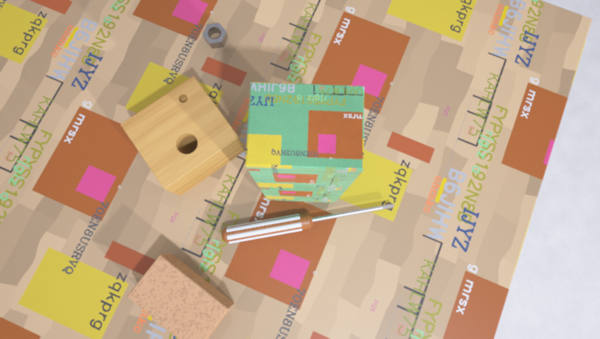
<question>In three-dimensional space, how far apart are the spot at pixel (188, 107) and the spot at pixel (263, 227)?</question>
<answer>11.4 centimetres</answer>
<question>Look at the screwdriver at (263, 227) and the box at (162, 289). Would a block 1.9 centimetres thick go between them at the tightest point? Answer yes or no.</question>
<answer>Yes</answer>
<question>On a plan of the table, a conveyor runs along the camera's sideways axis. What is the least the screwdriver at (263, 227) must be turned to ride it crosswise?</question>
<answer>78°</answer>
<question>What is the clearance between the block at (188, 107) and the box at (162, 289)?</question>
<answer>4.9 centimetres</answer>
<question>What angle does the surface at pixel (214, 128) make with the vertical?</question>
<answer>90°</answer>
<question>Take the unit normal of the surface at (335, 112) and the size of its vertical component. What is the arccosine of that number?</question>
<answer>0°</answer>
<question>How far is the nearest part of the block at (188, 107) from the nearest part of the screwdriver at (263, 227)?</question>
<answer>4.7 centimetres</answer>
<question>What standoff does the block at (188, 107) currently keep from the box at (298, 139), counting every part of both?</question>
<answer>2.2 centimetres</answer>
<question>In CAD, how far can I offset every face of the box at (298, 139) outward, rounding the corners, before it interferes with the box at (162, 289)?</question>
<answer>8.4 centimetres</answer>
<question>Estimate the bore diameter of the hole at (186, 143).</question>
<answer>1.7 centimetres</answer>
